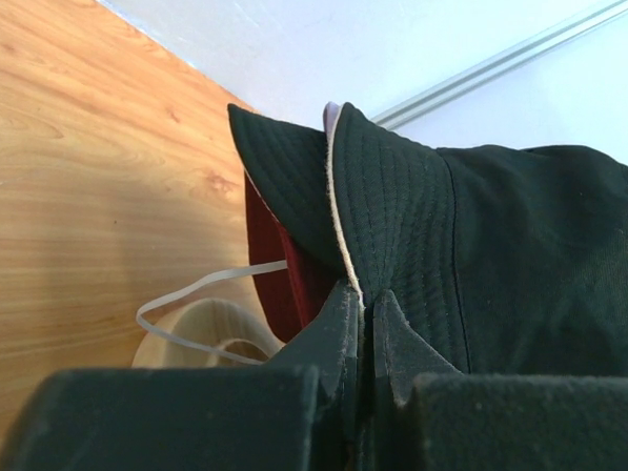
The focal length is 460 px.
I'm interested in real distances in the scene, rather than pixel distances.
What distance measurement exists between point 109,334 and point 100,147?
129 mm

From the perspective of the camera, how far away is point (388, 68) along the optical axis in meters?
0.679

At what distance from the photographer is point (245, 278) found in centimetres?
40.6

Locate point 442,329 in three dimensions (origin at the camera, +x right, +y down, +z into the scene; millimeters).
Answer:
(47, 34, 161)

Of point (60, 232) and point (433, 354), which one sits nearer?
point (433, 354)

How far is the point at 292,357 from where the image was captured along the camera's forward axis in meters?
0.086

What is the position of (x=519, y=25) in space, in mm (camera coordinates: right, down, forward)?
(330, -338, 694)

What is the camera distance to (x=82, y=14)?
36.2 cm

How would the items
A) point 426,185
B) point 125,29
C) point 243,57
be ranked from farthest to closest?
point 243,57
point 125,29
point 426,185

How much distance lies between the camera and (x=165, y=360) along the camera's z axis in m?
0.255

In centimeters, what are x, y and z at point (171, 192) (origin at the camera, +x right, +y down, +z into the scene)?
(-10.7, -3.3, 36.4)

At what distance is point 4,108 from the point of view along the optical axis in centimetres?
25.7

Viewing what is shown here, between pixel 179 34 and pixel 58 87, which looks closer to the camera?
pixel 58 87

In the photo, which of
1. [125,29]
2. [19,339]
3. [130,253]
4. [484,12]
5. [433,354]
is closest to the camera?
[433,354]

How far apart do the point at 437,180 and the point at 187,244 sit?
0.220 meters

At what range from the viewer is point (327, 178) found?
173 millimetres

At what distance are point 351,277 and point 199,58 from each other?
17.23 inches

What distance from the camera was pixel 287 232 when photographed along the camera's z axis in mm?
160

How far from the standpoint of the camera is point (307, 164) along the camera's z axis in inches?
6.88

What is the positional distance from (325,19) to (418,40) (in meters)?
0.179

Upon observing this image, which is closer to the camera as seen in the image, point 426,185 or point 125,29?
point 426,185

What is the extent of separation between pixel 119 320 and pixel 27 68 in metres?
0.158

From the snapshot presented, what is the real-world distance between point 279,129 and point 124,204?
16.4 centimetres
